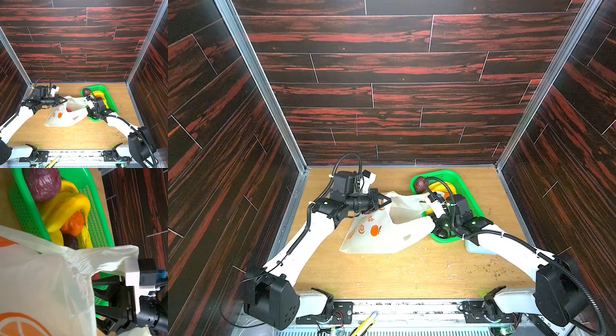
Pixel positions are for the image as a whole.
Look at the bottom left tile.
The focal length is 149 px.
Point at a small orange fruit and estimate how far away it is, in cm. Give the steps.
Location: (72, 224)
Endpoints: (67, 233), (82, 216)
Size in the image = √((82 − 67)² + (233 − 216)²) = 23 px
Actual size ≈ 6.3 cm
Depth = focal length × actual size / size in the image = 149 × 6.3 / 23 = 40.8 cm
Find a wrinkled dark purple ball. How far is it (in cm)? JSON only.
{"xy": [41, 181], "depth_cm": 26.8}
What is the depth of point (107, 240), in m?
0.491
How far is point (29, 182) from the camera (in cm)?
26.6
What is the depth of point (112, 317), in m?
0.254
